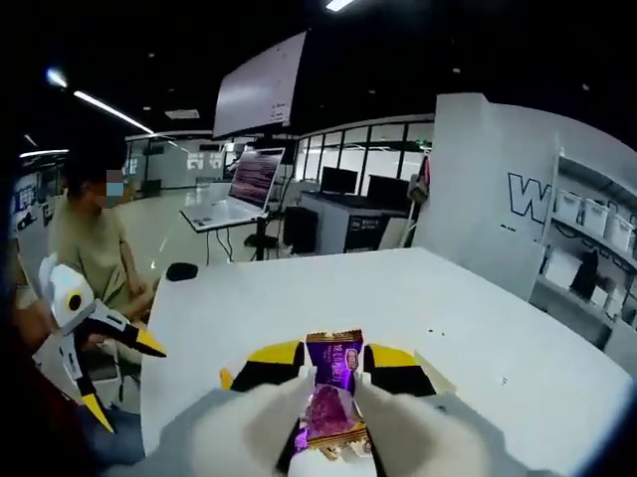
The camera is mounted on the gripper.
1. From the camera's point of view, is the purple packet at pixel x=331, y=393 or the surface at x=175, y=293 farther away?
Of the surface at x=175, y=293 and the purple packet at pixel x=331, y=393, the one sitting further away is the surface at x=175, y=293.
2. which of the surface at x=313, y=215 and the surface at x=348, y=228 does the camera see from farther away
From the camera's viewpoint, the farther of the surface at x=313, y=215 and the surface at x=348, y=228 is the surface at x=313, y=215.
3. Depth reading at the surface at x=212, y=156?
The distance from the camera to the surface at x=212, y=156 is 4.71 m.
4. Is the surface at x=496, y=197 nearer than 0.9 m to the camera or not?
Nope
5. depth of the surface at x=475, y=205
The surface at x=475, y=205 lies at roughly 2.01 m from the camera.
